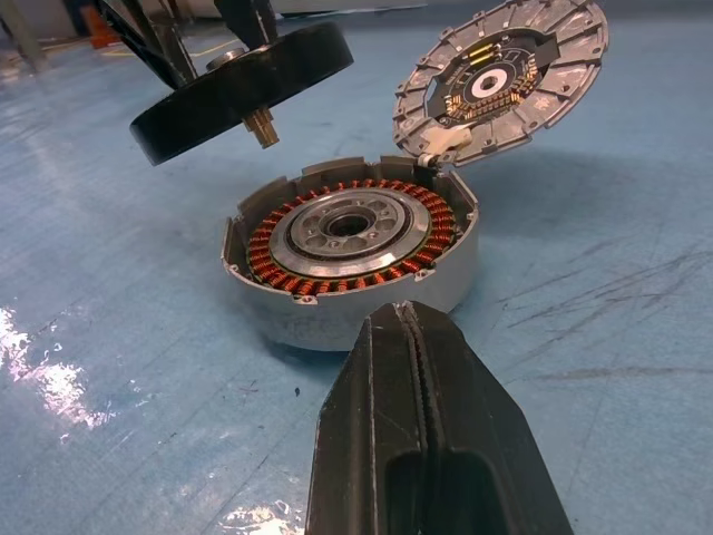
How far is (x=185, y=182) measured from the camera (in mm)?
299

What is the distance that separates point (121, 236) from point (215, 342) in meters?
0.123

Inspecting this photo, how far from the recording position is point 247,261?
0.166 metres

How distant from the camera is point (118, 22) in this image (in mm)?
149

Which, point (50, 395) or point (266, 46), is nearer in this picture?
point (266, 46)

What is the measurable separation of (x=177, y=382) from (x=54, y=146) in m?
0.381

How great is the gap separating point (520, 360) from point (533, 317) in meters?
0.020

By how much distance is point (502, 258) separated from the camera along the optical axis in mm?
181

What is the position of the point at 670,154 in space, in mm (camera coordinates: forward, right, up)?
(220, 160, 58)

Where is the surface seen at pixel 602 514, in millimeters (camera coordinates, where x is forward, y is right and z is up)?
(106, 60, -59)

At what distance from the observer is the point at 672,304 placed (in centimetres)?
14.8

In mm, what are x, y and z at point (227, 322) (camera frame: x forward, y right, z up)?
(181, -50, -21)

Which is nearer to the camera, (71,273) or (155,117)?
(155,117)

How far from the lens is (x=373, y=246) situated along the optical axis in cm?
15.4

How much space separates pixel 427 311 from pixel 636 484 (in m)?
0.074

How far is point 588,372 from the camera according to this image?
0.135m

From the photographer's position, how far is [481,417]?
0.213ft

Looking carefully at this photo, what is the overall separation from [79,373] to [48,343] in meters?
0.032

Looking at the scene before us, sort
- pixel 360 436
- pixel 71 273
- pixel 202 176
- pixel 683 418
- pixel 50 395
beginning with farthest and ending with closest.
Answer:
1. pixel 202 176
2. pixel 71 273
3. pixel 50 395
4. pixel 683 418
5. pixel 360 436

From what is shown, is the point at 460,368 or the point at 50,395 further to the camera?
the point at 50,395

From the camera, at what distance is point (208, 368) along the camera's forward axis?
16.3cm

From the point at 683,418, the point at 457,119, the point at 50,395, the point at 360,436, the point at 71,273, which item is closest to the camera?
the point at 360,436

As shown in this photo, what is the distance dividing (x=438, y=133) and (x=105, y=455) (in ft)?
0.569
